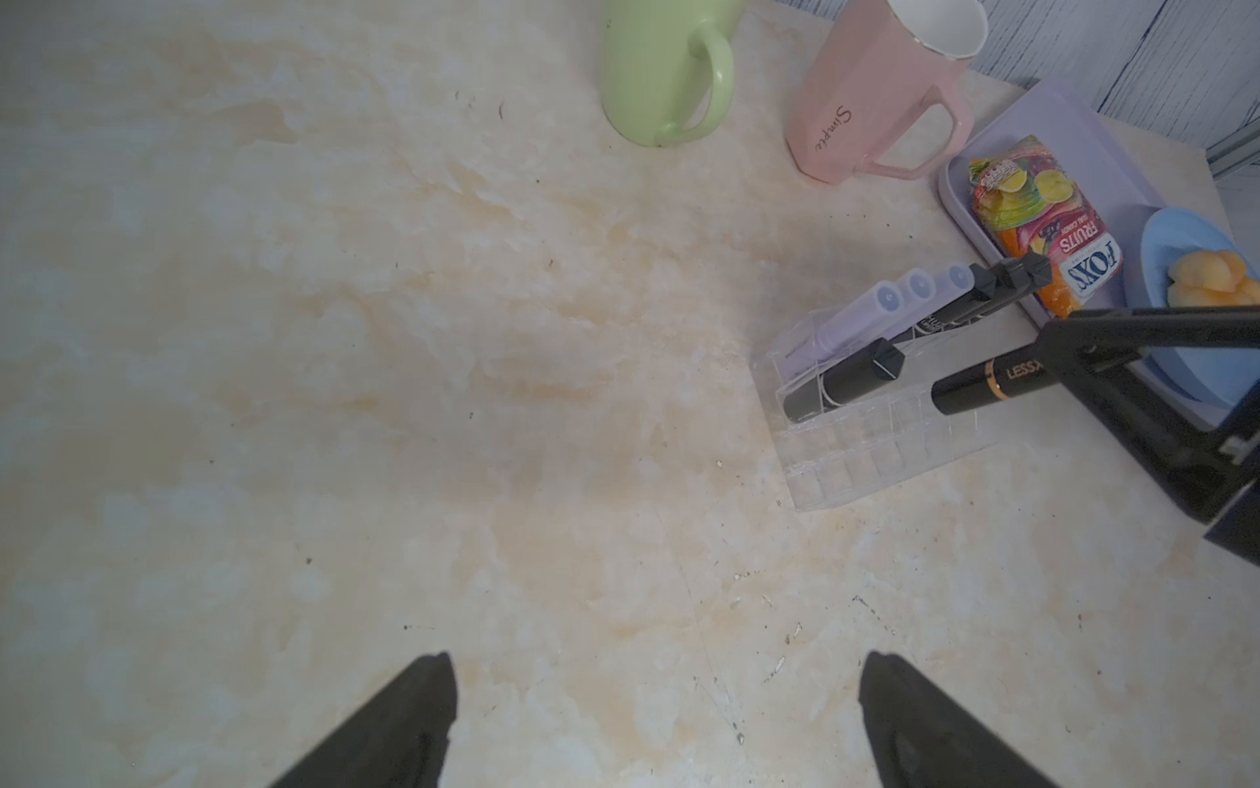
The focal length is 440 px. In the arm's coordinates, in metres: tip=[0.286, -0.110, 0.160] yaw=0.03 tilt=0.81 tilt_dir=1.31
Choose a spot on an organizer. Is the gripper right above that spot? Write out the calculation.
Organizer: pixel (866, 471)
Spot straight below the gripper: (565, 604)
Offset right in the image ≈ 0.196 m
Offset up in the image ≈ 0.073 m
Image right, in the arm's axes = (cos(yaw), sin(yaw)) = (cos(0.03), sin(0.03)) = (1.000, 0.030)
Image up, in the arm's axes = (-sin(yaw), cos(yaw)) = (-0.030, 1.000)
Move = offset right × image right + offset up × image up = 0.196 × (1.000, 0.030) + 0.073 × (-0.030, 1.000) = (0.194, 0.079) m
Target = tip + move = (0.286, -0.110) + (0.194, 0.079) = (0.480, -0.031) m
Length of the move = √(0.194² + 0.079²) = 0.209 m
Lined up (within 0.02 m)? 0.209 ≥ 0.02, so no
